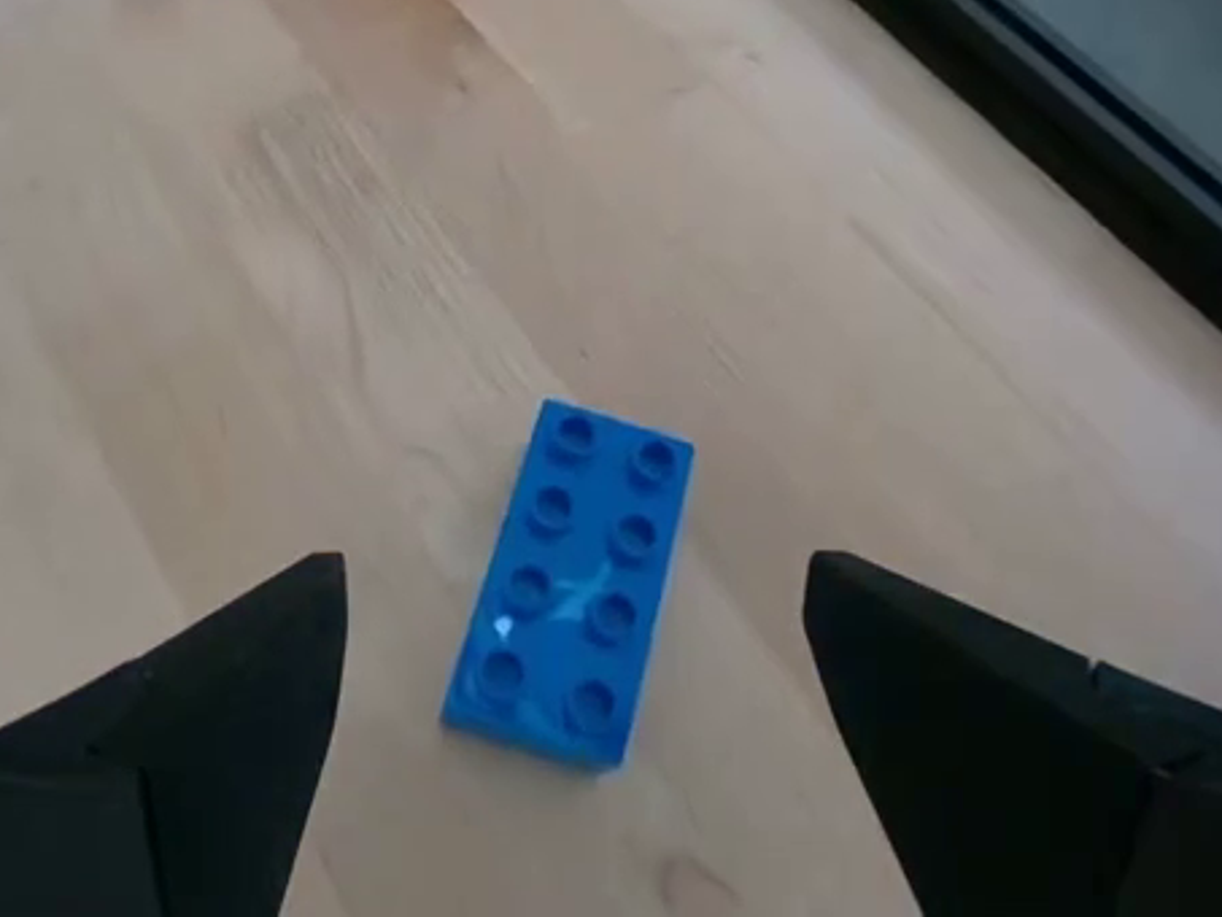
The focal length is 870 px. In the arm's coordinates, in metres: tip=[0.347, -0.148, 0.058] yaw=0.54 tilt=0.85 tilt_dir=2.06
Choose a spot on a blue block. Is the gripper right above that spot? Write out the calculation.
Blue block: pixel (570, 581)
Spot straight below the gripper: (535, 671)
Offset right in the picture ≈ 0.007 m
Offset up in the picture ≈ 0.016 m
Picture right, in the arm's axes = (cos(yaw), sin(yaw)) = (cos(0.54), sin(0.54)) = (0.858, 0.514)
Picture up, in the arm's axes = (-sin(yaw), cos(yaw)) = (-0.514, 0.858)
Move = offset right × picture right + offset up × picture up = 0.007 × (0.858, 0.514) + 0.016 × (-0.514, 0.858) = (-0.002, 0.017) m
New position = tip + move = (0.347, -0.148) + (-0.002, 0.017) = (0.345, -0.131) m
Length of the move = √((-0.002)² + 0.017²) = 0.017 m
Lined up (within 0.02 m)? 0.017 < 0.02, so yes
